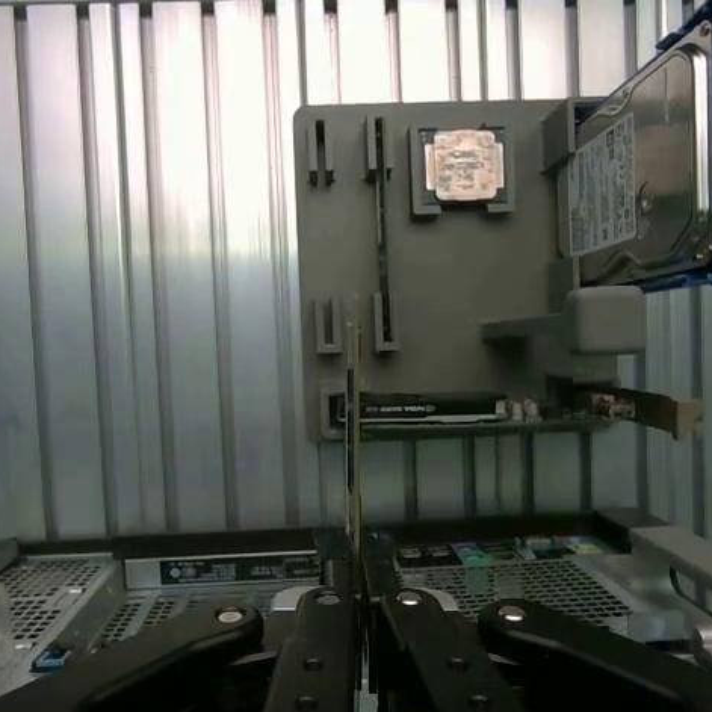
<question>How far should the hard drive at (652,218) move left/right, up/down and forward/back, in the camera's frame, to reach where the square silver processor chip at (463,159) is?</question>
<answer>left 2.7 inches, up 2.3 inches, forward 3.6 inches</answer>
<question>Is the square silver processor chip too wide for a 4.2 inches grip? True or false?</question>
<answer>false</answer>
